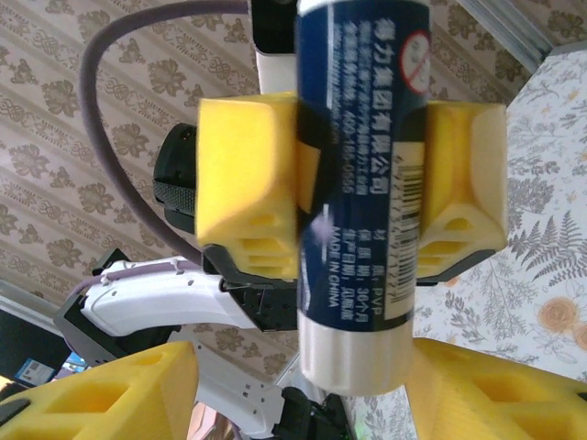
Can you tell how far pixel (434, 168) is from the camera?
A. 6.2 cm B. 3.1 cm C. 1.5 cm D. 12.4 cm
A
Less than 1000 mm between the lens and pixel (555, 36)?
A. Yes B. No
A
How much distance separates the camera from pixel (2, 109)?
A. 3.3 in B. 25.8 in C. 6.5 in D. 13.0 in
B
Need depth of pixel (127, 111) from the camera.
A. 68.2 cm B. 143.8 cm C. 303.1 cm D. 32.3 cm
A
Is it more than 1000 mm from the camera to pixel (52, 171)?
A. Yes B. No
B
